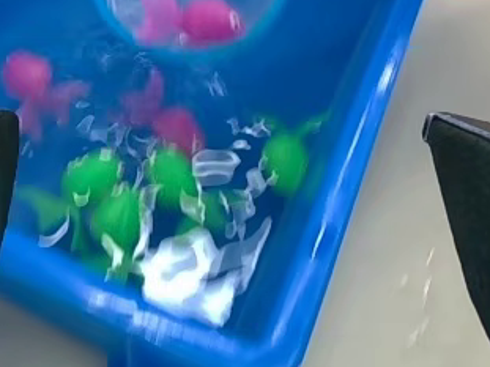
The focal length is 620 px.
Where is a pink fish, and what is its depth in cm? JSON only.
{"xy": [174, 123], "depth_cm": 23.8}
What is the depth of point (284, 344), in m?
0.146
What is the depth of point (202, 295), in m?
0.203
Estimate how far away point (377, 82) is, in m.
0.199
